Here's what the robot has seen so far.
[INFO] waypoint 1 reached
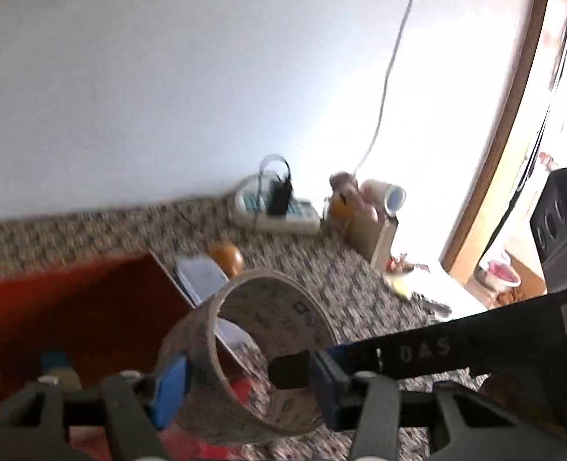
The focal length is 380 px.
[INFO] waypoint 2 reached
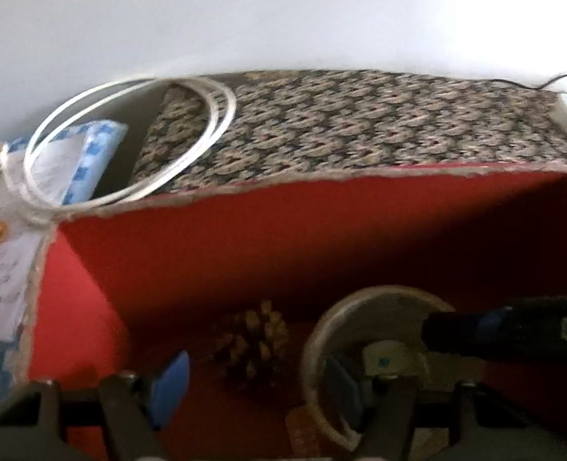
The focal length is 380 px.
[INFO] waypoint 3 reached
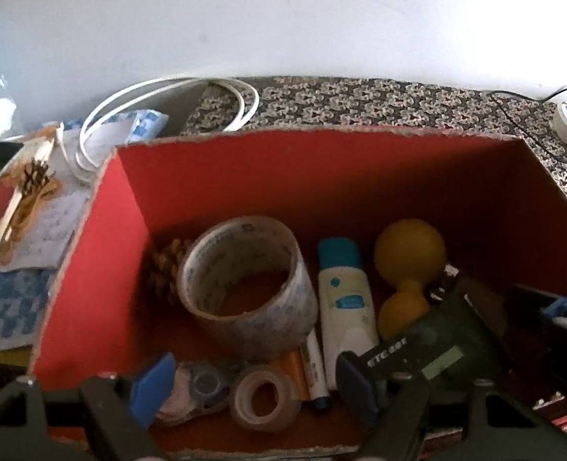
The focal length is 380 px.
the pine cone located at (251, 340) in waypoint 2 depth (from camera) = 0.191 m
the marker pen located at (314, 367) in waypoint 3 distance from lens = 0.235 m
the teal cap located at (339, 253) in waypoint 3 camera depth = 0.286 m
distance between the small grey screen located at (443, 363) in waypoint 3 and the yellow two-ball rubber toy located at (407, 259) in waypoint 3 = 0.084 m
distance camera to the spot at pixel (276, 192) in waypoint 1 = 0.683 m
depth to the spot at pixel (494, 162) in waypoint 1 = 1.337 m
